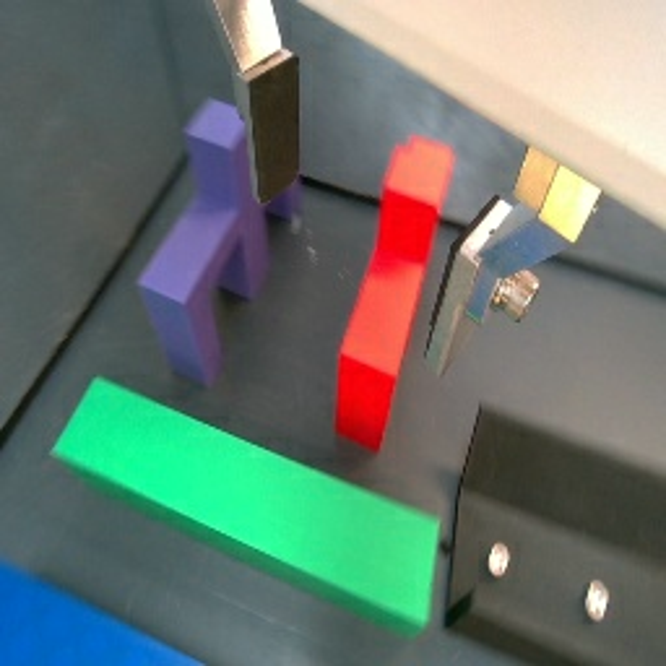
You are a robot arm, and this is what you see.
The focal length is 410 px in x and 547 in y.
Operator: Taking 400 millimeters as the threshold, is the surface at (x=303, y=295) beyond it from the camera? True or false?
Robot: false
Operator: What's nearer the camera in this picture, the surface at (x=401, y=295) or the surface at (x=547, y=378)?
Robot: the surface at (x=401, y=295)
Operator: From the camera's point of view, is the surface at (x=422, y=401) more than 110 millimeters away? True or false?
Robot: true
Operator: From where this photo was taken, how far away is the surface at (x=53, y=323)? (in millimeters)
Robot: 276 millimeters
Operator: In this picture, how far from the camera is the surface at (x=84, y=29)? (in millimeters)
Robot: 316 millimeters
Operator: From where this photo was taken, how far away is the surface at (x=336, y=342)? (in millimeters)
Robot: 294 millimeters
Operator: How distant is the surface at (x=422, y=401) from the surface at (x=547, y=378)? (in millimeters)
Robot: 91 millimeters
